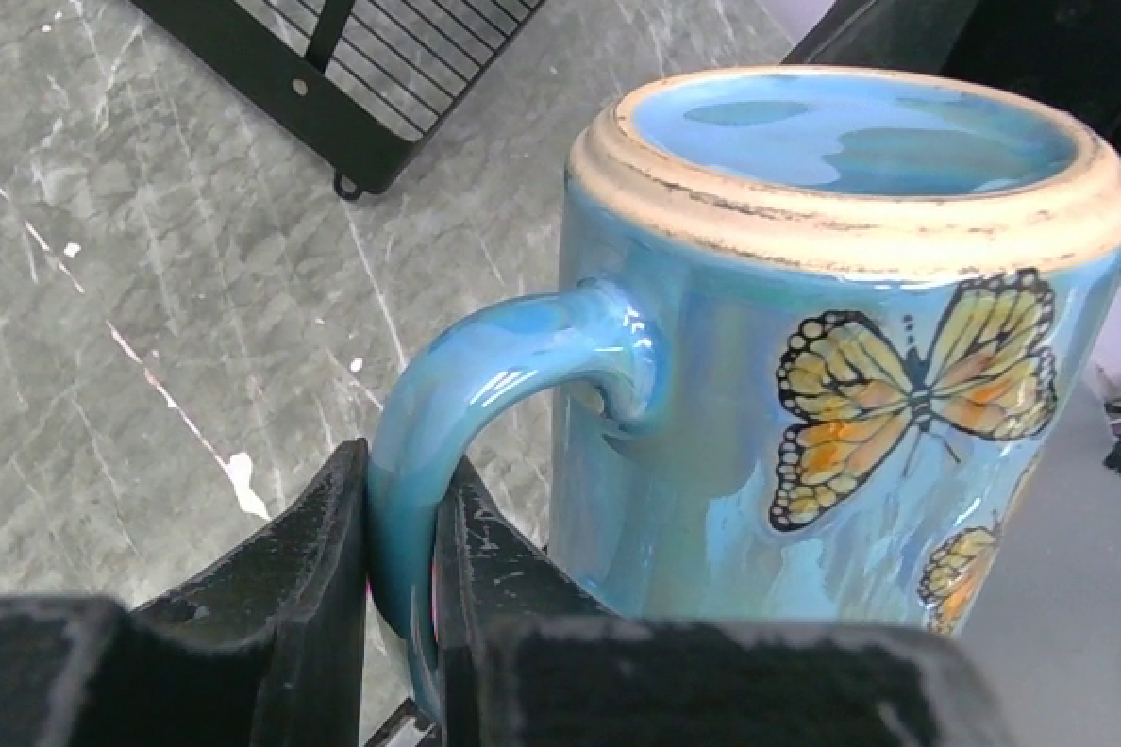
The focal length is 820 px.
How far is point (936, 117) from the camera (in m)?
0.132
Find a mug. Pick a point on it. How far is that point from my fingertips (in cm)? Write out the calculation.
Where the fingertips would meet: pixel (409, 463), depth ≈ 14.9 cm
Mug: pixel (853, 234), depth ≈ 9.9 cm
Forward = object depth - fingertip depth = 9.9 - 14.9 = -5.0 cm
Right of the fingertips ≈ 5.6 cm
Down from the fingertips ≈ -3.4 cm
Distance = √(forward² + right² + down²) = √((-5.0)² + 5.6² + (-3.4)²) = 8.2 cm
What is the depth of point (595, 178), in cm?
12.1
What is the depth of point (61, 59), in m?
0.400
